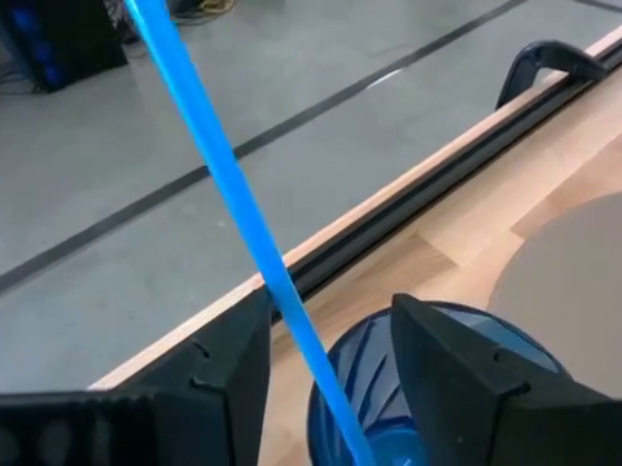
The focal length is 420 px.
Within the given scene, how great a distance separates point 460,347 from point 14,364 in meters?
1.479

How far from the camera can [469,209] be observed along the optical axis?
338 mm

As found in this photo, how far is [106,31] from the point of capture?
2144 mm

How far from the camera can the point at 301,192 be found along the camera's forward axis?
1578 mm

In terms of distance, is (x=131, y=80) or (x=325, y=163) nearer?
(x=325, y=163)

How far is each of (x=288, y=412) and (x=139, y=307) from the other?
1.183 metres

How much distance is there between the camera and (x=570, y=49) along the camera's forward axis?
1.339 ft

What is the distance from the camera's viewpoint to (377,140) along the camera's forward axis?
5.705 feet

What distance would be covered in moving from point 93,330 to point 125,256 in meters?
0.278

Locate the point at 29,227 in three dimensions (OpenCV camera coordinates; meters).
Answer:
(-1.064, -0.022, 1.539)

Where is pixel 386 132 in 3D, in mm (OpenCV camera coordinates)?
(317, -421, 1772)

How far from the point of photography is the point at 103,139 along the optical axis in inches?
73.26

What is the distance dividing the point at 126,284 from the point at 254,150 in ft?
2.434

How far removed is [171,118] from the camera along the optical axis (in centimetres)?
192.7

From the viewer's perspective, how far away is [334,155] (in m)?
1.696

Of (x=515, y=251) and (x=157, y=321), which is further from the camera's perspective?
(x=157, y=321)

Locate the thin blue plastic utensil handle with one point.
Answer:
(228, 194)

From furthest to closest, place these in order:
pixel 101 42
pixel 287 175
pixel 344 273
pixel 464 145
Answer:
1. pixel 101 42
2. pixel 287 175
3. pixel 464 145
4. pixel 344 273
